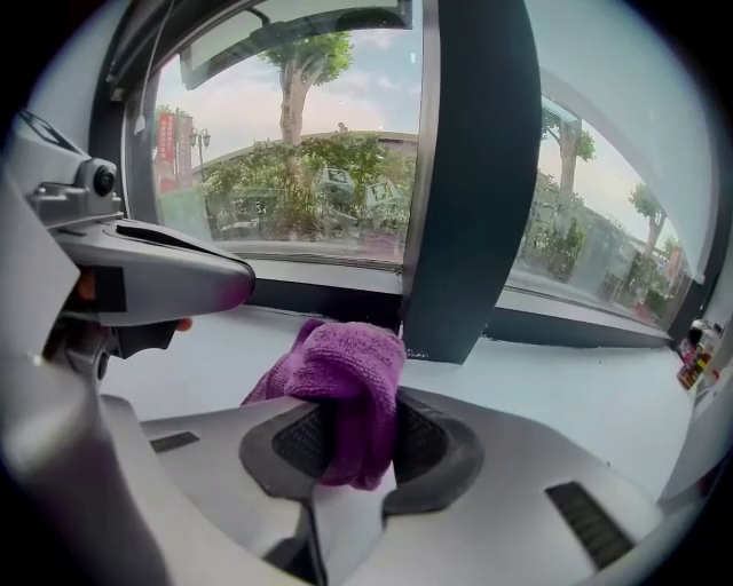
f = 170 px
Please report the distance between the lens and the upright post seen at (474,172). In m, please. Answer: About 0.085 m
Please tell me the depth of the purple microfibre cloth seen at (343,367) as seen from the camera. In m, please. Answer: About 0.078 m
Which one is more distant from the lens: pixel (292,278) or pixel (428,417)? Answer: Pixel (292,278)
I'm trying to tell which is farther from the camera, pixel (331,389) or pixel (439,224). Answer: Pixel (439,224)
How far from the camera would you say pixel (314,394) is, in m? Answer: About 0.075 m
